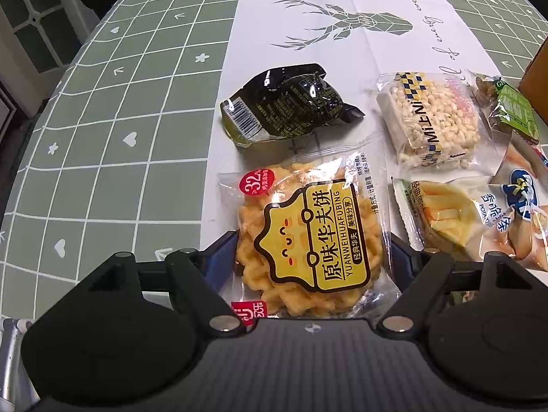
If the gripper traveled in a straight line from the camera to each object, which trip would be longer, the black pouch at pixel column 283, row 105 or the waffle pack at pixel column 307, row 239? the black pouch
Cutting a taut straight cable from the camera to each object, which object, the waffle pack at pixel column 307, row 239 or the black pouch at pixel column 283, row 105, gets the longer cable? the black pouch
